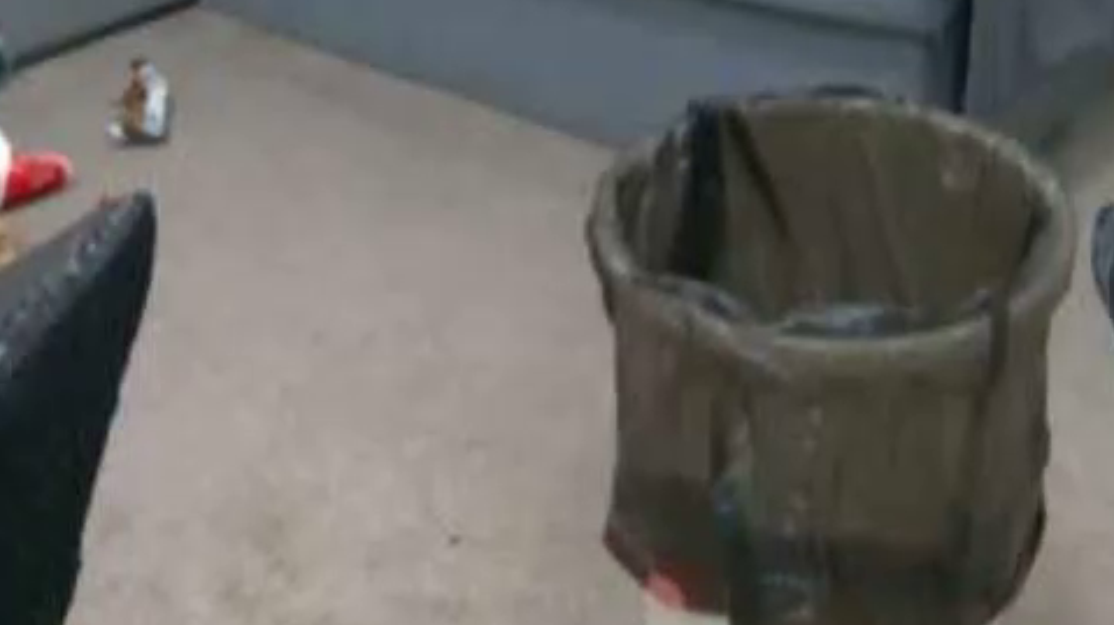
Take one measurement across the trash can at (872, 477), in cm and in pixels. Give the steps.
Physical size ≈ 20.7 cm
Edges: (617, 448), (1040, 496)
Size in pixels = sqrt((1040 - 617)^2 + (496 - 448)^2) = 426 px
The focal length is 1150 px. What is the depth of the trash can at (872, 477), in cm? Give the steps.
Depth = focal length * physical size / size in pixels = 1150 * 20.7 / 426 = 55.9 cm
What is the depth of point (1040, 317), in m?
0.519
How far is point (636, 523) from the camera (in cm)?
60.5
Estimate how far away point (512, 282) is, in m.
1.151
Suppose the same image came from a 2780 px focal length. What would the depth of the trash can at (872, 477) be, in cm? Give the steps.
Depth = focal length * physical size / size in pixels = 2780 * 20.7 / 426 = 135.1 cm
